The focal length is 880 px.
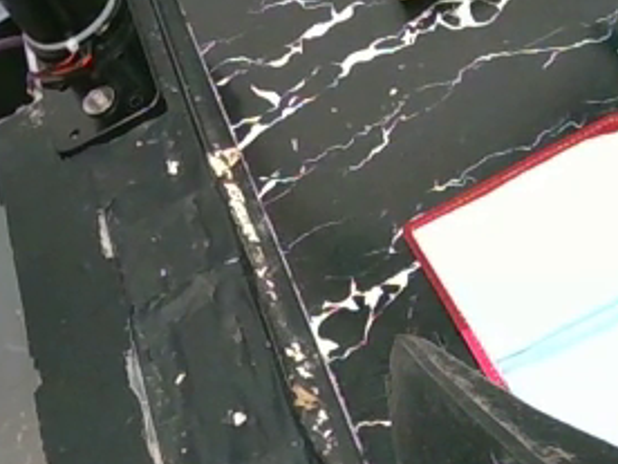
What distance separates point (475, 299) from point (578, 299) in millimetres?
38

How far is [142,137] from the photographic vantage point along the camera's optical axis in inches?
19.08

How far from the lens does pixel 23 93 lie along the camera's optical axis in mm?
531

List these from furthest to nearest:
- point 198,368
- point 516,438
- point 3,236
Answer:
point 3,236, point 198,368, point 516,438

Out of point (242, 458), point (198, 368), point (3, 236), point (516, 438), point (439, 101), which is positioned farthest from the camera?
point (3, 236)

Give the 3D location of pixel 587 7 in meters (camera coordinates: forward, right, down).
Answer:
(0.429, 0.128, -0.104)

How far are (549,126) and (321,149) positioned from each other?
0.10 meters

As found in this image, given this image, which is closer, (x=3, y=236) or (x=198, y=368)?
(x=198, y=368)

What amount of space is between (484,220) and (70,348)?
0.20 m

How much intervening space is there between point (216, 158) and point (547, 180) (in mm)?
167

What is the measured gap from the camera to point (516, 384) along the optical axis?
0.34 meters

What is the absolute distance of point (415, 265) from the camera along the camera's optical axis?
0.39m

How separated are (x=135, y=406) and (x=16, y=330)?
0.09 m

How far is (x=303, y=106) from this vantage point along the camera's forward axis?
1.491 ft

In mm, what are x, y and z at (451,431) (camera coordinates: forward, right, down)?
(119, 18, 26)

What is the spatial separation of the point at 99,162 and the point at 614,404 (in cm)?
29.1

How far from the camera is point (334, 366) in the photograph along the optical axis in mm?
377

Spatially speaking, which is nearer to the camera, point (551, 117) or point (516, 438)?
point (516, 438)

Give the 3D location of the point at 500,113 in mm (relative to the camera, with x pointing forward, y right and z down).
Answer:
(415, 86, -54)

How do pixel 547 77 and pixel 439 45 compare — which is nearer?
pixel 547 77

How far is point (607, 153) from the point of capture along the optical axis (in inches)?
14.78

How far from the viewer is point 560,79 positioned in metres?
0.41

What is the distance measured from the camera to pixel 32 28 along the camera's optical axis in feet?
1.63
